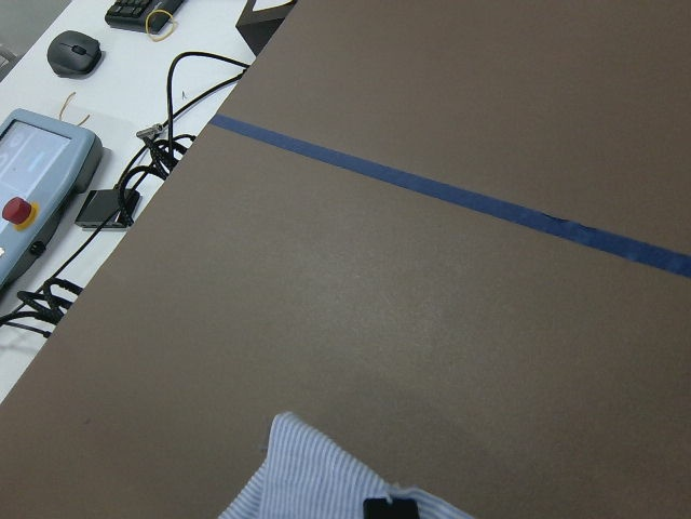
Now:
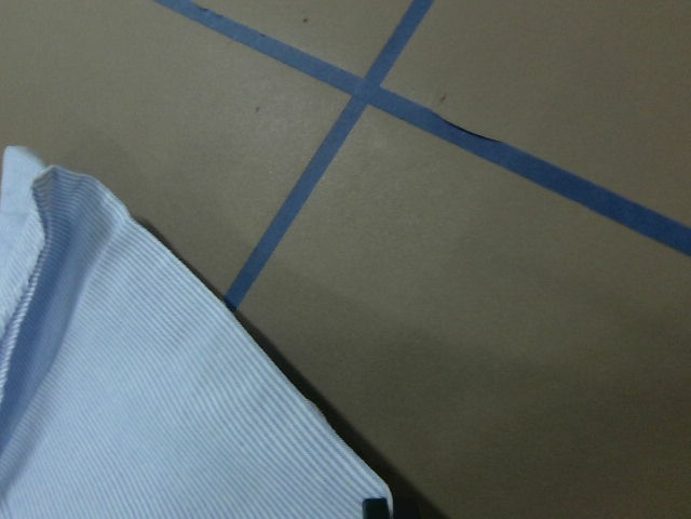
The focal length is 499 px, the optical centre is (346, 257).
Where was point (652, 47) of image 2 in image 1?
out of view
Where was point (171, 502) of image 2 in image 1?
out of view
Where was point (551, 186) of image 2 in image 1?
out of view
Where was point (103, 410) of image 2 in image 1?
out of view
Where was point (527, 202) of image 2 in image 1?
out of view
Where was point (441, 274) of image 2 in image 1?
out of view
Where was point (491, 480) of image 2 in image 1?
out of view
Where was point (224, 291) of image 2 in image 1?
out of view
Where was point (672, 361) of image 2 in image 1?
out of view
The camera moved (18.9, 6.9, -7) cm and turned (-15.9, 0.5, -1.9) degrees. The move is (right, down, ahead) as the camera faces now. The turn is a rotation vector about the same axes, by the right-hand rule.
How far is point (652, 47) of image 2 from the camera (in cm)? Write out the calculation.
Same point in image 1: out of view, so can't triangulate
Depth ~ 20.1 cm
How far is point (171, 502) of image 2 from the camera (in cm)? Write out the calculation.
Same point in image 1: out of view, so can't triangulate
Depth ~ 22.8 cm
